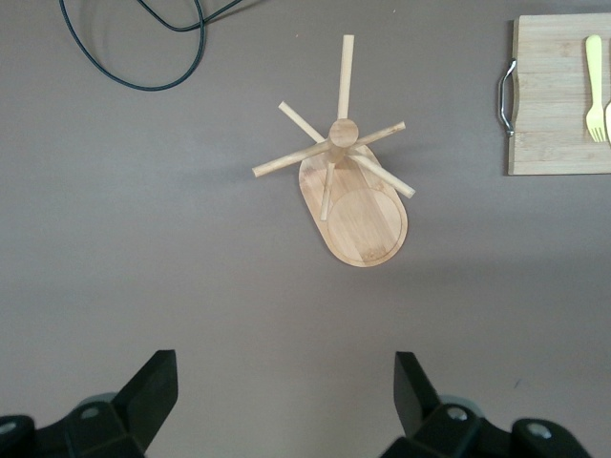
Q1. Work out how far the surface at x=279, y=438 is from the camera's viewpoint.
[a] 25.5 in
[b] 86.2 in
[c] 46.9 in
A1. [a]

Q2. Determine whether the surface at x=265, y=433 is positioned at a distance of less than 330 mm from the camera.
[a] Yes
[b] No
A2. [b]

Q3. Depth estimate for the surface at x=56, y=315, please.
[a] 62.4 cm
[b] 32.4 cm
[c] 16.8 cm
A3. [a]

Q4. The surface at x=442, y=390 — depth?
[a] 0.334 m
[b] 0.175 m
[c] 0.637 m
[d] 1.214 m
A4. [c]

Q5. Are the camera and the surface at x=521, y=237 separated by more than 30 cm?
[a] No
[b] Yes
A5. [b]

